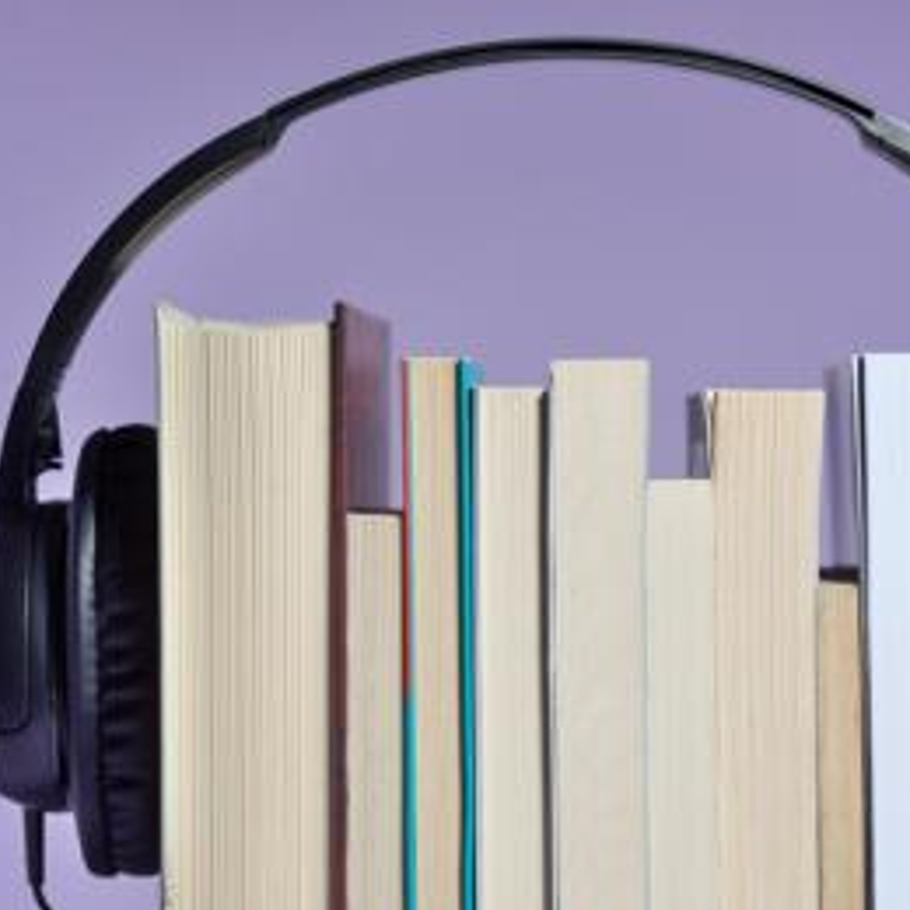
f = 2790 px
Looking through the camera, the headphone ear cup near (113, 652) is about 51 cm away.
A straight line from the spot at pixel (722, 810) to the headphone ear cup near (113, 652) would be 11 cm long.
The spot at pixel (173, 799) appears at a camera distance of 50 cm.
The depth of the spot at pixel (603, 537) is 50 cm.
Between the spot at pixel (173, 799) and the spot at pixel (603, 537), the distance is 9 cm.
